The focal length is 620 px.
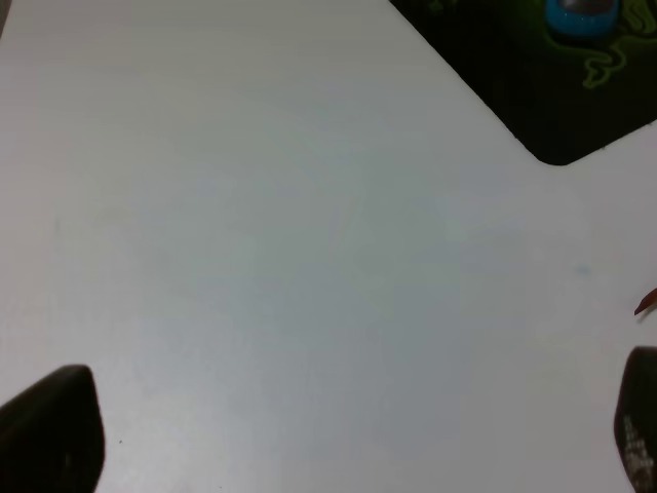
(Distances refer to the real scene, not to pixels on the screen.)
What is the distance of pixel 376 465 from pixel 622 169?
10.43 inches

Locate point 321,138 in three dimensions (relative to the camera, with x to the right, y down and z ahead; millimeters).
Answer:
(-4, -78, 467)

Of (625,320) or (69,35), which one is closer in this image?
(625,320)

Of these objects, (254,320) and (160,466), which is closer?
(160,466)

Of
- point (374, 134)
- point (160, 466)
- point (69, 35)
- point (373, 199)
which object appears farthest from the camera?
point (69, 35)

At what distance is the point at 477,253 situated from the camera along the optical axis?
40.7 cm

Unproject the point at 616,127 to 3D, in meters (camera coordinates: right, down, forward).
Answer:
(0.208, -0.083, 0.455)

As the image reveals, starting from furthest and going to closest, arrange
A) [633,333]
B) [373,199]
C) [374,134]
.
[374,134] > [373,199] > [633,333]

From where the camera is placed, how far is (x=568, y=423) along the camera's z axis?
34.7 centimetres

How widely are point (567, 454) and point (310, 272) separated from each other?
18.1 centimetres

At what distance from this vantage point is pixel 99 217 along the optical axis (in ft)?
1.438

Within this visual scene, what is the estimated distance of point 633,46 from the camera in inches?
19.57

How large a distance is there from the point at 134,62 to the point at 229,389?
0.299m

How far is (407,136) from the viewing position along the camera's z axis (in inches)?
18.23

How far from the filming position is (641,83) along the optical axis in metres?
0.476

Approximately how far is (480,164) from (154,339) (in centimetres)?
25.1

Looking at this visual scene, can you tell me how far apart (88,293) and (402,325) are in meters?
0.203

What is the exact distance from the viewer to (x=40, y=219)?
1.443 ft

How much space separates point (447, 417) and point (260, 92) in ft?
0.937

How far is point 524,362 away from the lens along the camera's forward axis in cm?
36.7

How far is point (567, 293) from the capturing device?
0.389 m

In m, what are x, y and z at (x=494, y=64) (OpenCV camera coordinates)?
(0.132, -0.141, 0.496)

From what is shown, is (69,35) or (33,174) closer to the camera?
(33,174)
